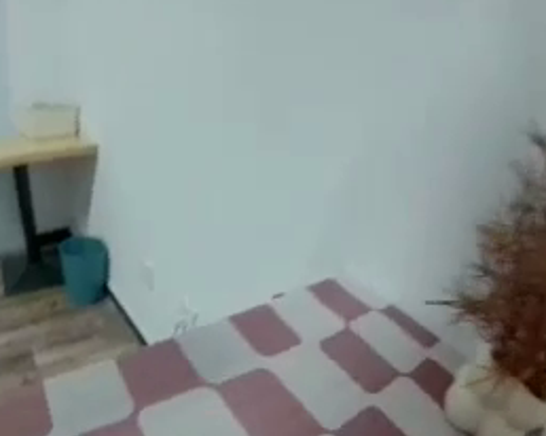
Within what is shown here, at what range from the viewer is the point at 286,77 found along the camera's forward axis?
21.86 inches

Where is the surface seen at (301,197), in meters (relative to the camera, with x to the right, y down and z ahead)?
(0.048, -0.033, 0.577)

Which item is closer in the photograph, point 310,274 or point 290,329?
point 290,329

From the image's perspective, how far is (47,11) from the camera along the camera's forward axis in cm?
125.9

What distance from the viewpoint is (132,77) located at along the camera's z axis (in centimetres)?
90.4

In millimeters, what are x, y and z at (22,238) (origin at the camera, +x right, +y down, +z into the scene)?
(-1457, 62, 1513)

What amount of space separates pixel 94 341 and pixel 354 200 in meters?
1.176

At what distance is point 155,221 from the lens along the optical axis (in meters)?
0.945

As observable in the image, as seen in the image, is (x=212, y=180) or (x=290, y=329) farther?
(x=212, y=180)

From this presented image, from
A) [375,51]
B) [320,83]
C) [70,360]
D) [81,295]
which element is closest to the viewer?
[375,51]

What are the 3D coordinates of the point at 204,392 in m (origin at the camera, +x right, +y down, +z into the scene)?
(-0.052, 0.155, 0.258)

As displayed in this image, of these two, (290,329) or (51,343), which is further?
(51,343)

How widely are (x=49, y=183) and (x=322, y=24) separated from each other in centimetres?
162.9

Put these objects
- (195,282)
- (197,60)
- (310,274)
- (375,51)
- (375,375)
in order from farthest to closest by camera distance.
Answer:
(195,282)
(197,60)
(310,274)
(375,51)
(375,375)

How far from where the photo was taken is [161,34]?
76.5 centimetres

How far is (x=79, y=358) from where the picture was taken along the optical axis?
102.3 centimetres

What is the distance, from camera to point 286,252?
24.31 inches

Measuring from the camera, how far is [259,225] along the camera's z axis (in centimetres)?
65.5

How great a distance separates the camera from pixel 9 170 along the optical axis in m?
1.368

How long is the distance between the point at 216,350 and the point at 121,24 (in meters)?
1.021

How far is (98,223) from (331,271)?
1.164 metres

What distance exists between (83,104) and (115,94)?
356mm

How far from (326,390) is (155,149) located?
78.1 cm
